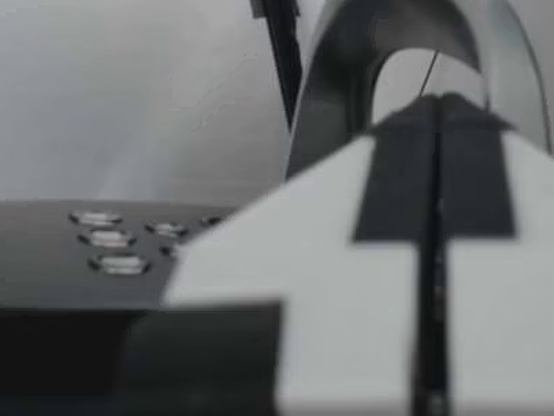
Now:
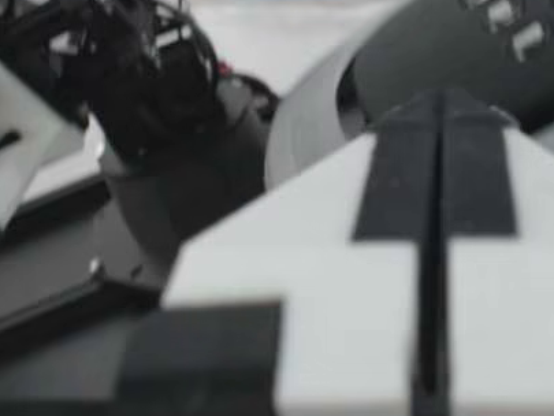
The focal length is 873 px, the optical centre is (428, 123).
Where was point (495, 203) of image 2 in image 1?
on the gripper
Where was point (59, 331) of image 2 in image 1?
out of view
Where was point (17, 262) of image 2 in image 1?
out of view
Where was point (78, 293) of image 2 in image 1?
out of view
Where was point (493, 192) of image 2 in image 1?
on the gripper
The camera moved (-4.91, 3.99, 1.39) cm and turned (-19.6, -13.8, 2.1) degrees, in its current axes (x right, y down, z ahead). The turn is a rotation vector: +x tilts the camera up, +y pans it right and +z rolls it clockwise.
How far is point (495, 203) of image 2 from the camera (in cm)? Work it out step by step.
Same point in image 1: it moves with the camera, so can't triangulate
Estimated depth ≈ 8.1 cm
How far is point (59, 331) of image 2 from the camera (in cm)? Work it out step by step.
Same point in image 1: out of view, so can't triangulate
Estimated depth ≈ 64.7 cm
